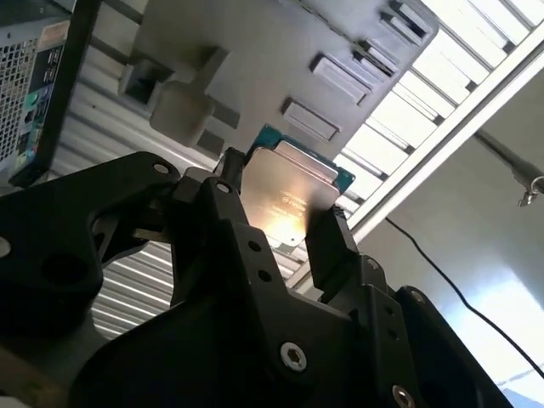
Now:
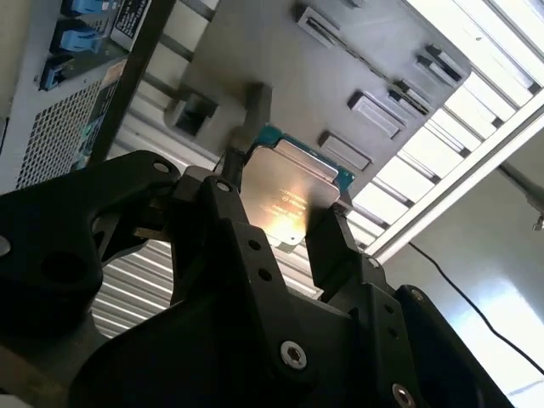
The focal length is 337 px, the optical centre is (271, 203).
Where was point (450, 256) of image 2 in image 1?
[445, 241]
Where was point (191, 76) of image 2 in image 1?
[143, 41]
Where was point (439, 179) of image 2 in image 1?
[413, 149]
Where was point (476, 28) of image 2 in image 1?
out of view
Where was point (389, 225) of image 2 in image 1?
[364, 200]
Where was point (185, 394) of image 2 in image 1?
on the gripper
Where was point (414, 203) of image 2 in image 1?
[388, 176]
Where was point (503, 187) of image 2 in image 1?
[498, 170]
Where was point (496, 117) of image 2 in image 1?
[470, 81]
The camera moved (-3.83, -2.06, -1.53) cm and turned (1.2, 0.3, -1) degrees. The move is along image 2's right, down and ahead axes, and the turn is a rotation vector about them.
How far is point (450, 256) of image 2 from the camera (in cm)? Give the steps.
Match in image 1: (445, 241)
Lens distortion: small
Corrected for the turn = (445, 241) rotated by (-1.2, -0.3, 1) degrees = (442, 251)
Parallax in x = 442 − 450 = -8 px, too small to triangulate
Depth ≈ 144.2 cm
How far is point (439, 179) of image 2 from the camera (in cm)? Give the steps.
Match in image 1: (413, 149)
Lens distortion: small
Corrected for the turn = (413, 149) rotated by (-1.2, -0.3, 1) degrees = (411, 159)
Parallax in x = 411 − 439 = -28 px
Pixels from centre = 411 − 271 = 140 px
Depth = (focal length × move right − pixels from centre × move ahead) ÷ parallax = (337 × (-3.83) − 140 × (-1.53)) ÷ (-28) = (-1290.71 − (-214.2)) ÷ (-28) = -1076.51 ÷ (-28) = 38.4 cm
